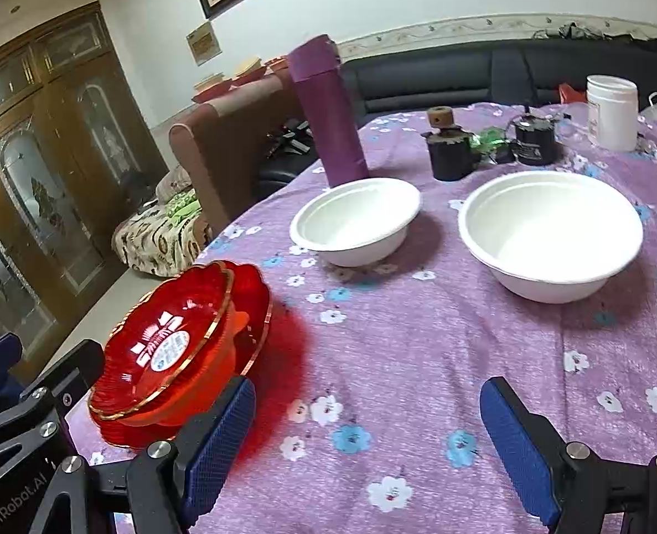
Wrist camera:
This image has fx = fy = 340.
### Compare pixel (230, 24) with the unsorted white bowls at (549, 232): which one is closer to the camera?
unsorted white bowls at (549, 232)

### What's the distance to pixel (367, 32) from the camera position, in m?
1.53

